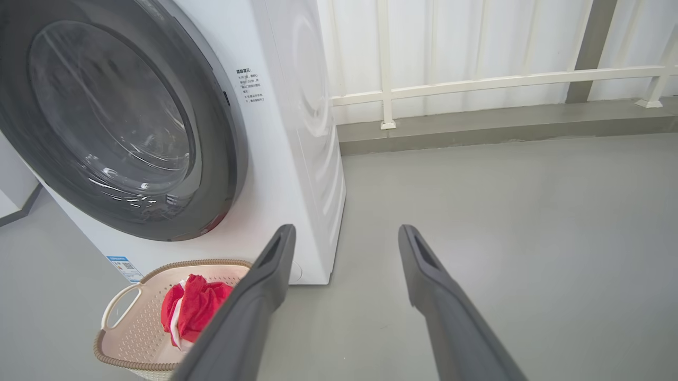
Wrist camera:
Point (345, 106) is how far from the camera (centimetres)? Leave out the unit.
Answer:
138.7
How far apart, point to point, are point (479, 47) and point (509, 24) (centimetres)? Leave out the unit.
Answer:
13.8
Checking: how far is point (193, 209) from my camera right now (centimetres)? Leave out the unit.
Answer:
48.9
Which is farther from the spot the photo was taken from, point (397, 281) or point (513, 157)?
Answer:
point (513, 157)
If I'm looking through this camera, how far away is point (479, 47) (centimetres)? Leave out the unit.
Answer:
111.1
